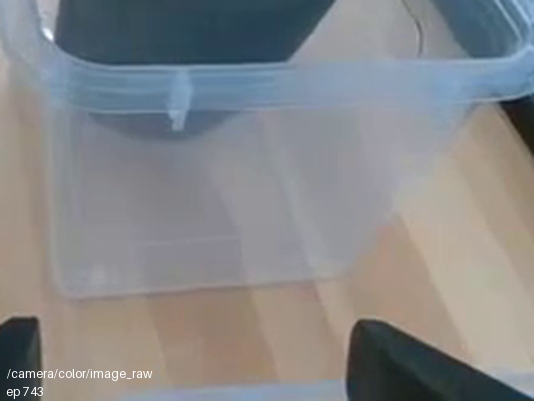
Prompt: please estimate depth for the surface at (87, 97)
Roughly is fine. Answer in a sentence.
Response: The camera is separated from the surface at (87, 97) by 225 millimetres.

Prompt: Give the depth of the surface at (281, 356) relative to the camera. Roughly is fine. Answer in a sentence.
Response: Along the camera's viewing axis, the surface at (281, 356) is 357 millimetres out.

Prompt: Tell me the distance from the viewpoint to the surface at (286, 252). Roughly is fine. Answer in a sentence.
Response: Seen from the camera, the surface at (286, 252) lies at a depth of 355 millimetres.

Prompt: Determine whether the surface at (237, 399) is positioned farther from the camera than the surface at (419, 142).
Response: No.

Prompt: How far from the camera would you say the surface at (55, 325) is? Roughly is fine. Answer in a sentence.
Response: From the look of it, the surface at (55, 325) is 335 millimetres from the camera.

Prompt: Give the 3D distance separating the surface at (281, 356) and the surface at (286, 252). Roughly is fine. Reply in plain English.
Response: Straight-line distance, the surface at (281, 356) to the surface at (286, 252): 47 millimetres.

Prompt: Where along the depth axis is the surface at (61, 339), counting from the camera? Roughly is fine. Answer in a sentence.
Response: In this image, the depth of the surface at (61, 339) is roughly 331 millimetres.

